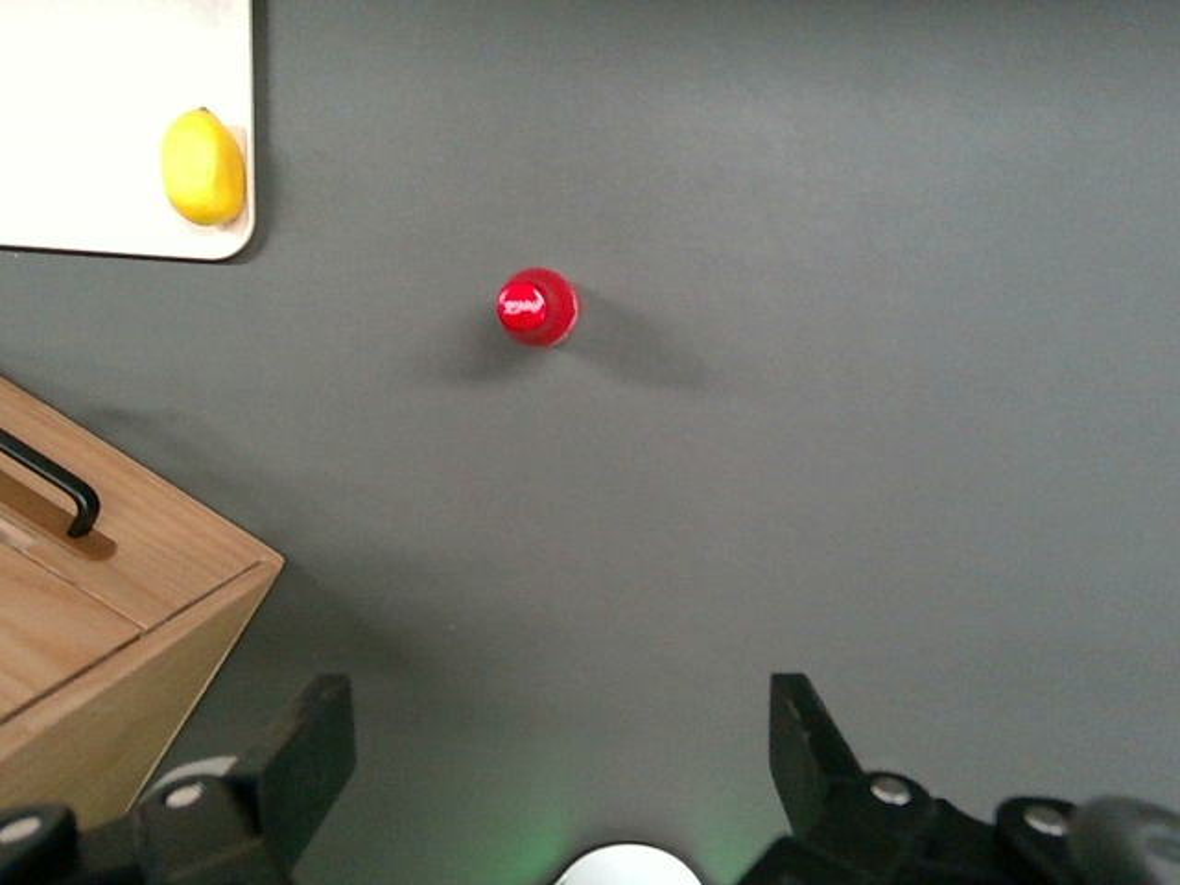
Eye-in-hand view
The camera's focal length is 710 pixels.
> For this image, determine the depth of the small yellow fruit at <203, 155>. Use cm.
Its depth is about 51.1 centimeters.
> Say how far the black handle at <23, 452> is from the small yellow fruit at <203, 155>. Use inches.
Best guess: 9.4 inches.
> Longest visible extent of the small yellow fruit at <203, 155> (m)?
Approximately 0.081 meters.
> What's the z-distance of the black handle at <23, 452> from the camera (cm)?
Somewhere near 46.6 centimeters.
